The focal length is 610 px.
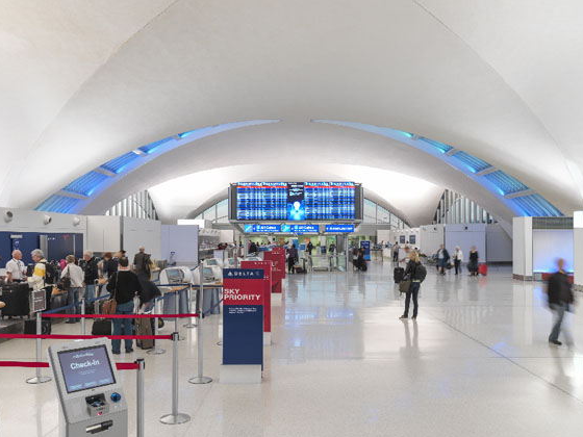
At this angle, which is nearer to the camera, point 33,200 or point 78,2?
point 78,2

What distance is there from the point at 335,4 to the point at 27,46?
8.20 m

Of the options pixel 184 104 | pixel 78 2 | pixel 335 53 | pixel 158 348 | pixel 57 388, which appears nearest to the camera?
pixel 57 388

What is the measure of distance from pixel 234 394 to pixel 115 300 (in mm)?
3396

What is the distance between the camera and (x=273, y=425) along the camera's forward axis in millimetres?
5974

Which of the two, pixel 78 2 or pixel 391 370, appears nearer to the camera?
pixel 391 370

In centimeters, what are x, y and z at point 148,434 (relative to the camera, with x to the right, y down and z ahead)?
(-132, 200, 570)

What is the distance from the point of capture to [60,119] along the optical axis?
20.8 meters

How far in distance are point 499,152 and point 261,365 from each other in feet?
64.7

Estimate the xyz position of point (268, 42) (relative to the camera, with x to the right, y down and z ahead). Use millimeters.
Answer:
(-697, -5310, 18159)

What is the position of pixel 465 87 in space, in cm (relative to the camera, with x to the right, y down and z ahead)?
(569, -427, 1961)

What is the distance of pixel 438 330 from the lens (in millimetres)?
12060

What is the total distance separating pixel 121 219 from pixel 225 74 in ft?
26.1

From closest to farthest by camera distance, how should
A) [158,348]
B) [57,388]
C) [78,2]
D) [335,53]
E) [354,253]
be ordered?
[57,388] → [158,348] → [78,2] → [335,53] → [354,253]

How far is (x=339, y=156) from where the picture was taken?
42051 millimetres

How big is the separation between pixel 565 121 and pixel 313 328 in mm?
13121

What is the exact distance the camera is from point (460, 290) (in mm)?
21467

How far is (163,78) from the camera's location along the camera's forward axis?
20.0m

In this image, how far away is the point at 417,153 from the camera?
3648cm

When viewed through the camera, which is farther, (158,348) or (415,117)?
(415,117)

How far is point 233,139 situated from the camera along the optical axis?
3635cm

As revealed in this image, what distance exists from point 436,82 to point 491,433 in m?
15.7

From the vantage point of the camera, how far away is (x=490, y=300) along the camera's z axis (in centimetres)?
1820
